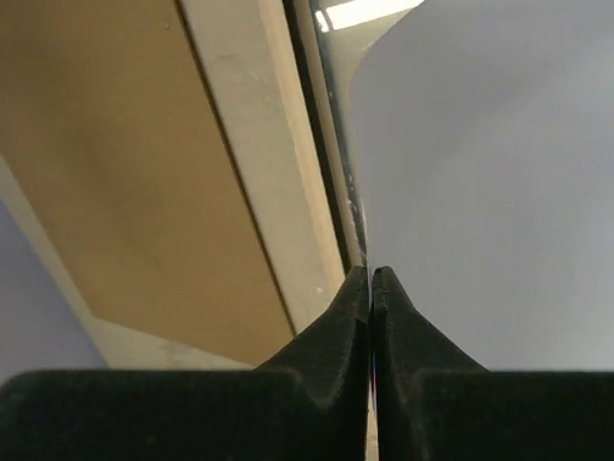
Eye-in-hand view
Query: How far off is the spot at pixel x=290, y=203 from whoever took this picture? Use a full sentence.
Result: In camera coordinates, the spot at pixel x=290, y=203 has a depth of 0.341 m.
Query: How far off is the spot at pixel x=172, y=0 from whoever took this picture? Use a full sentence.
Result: In camera coordinates, the spot at pixel x=172, y=0 has a depth of 0.307 m.
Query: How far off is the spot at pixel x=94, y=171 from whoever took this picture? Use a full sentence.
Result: In camera coordinates, the spot at pixel x=94, y=171 has a depth of 0.459 m.
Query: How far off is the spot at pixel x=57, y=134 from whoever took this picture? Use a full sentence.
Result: In camera coordinates, the spot at pixel x=57, y=134 has a depth of 0.459 m.
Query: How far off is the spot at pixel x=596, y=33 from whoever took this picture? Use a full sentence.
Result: In camera coordinates, the spot at pixel x=596, y=33 has a depth of 0.180 m.
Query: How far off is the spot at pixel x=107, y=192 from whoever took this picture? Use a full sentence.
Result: In camera coordinates, the spot at pixel x=107, y=192 has a depth of 0.463 m.
